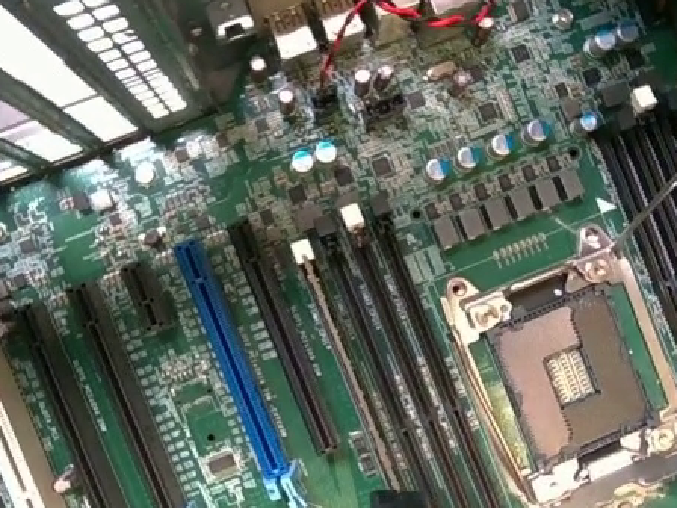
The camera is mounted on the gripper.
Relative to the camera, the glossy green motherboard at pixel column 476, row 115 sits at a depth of 0.232 m.
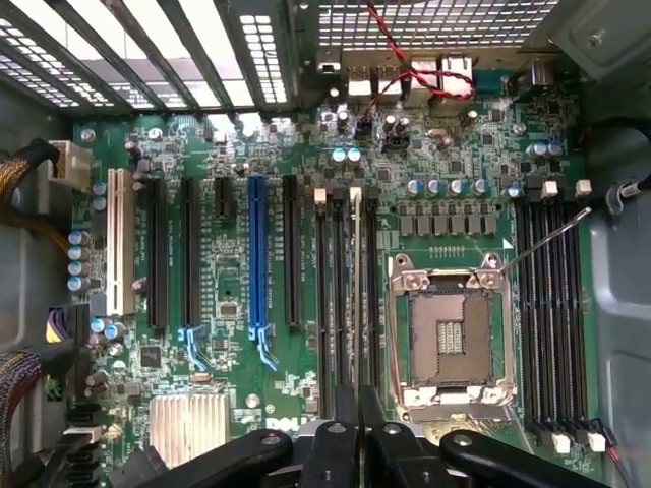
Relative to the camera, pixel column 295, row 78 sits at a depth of 0.217 m.
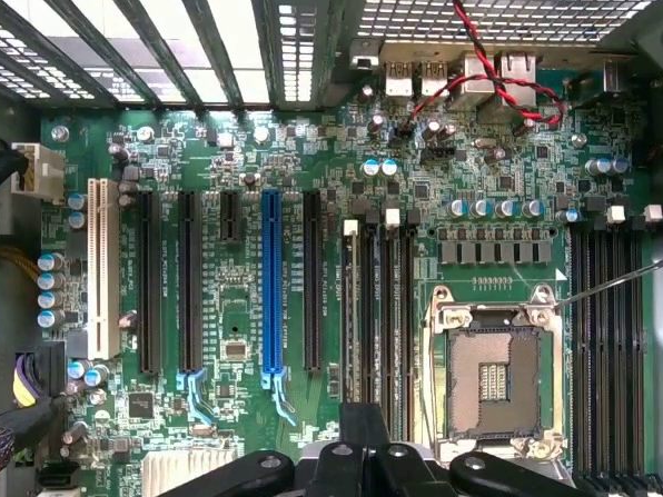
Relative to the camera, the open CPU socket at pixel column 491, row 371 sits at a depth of 0.233 m.
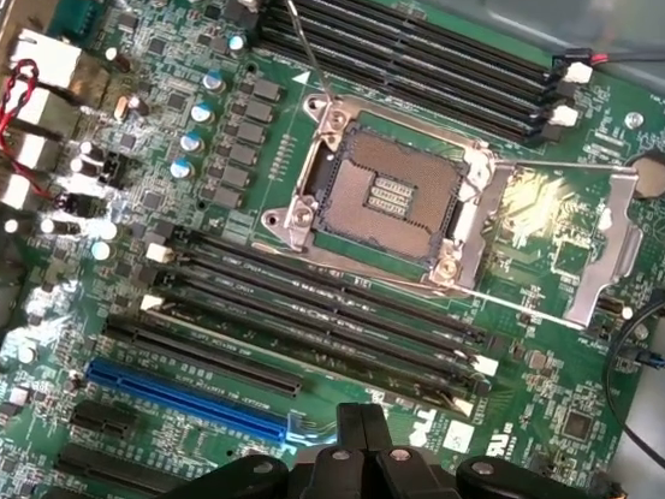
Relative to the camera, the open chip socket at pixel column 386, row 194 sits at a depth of 0.219 m.
